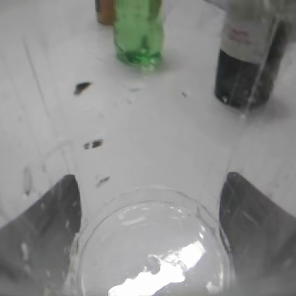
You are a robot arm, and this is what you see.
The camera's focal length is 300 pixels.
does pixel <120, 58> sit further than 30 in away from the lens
No.

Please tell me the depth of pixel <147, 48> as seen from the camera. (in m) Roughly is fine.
0.36

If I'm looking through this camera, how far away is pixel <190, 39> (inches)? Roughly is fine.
16

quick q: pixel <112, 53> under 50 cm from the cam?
Yes.

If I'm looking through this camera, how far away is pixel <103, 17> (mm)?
426

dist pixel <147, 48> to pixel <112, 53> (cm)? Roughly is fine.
4

